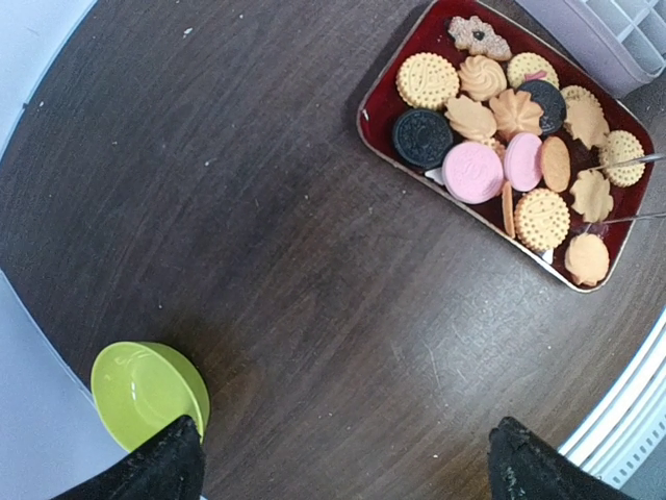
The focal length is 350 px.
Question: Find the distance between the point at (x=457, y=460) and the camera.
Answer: 26.6cm

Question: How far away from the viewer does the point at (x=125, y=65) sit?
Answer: 27.1cm

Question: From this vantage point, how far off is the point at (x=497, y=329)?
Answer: 25.7cm

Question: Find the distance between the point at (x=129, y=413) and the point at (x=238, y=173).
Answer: 23.7cm

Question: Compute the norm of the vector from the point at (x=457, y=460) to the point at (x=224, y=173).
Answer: 31.8cm

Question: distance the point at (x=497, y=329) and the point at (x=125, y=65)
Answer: 42.8cm

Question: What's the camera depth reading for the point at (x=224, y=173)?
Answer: 26.8cm

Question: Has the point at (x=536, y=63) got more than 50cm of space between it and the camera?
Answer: no

